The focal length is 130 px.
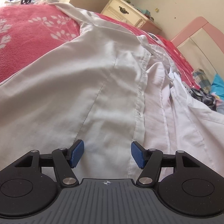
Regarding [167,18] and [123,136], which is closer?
[123,136]

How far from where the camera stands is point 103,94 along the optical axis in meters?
0.21

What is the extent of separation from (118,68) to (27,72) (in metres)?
0.18

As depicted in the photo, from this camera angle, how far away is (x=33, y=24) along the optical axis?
0.20 metres

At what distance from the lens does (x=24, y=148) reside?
11.3cm

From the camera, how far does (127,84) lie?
26.7cm

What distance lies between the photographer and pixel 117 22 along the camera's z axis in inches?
18.67

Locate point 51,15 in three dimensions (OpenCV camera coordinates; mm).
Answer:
(-158, -260, 246)

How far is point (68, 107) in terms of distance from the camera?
0.536 feet

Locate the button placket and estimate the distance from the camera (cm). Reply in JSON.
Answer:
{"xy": [139, 103], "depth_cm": 26.6}

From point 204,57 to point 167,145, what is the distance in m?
1.16

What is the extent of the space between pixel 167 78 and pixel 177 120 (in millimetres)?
184

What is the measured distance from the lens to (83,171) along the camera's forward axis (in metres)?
0.14

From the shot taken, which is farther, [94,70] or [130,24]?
[130,24]

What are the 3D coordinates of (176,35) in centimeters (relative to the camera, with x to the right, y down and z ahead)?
(65.5, -76.5, 100.4)

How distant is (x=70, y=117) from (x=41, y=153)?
0.192 feet

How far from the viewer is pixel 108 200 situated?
0.154 ft

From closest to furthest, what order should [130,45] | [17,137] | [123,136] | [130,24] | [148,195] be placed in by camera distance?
[148,195], [17,137], [123,136], [130,45], [130,24]
